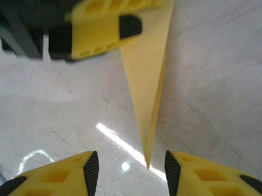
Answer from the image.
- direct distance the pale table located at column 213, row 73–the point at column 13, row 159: 9.9 in
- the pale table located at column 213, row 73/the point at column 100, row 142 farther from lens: The point at column 100, row 142
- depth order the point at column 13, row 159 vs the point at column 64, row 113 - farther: The point at column 13, row 159
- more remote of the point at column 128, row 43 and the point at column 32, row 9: The point at column 128, row 43
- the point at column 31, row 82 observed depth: 8.0 in
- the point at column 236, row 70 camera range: 4.3 in
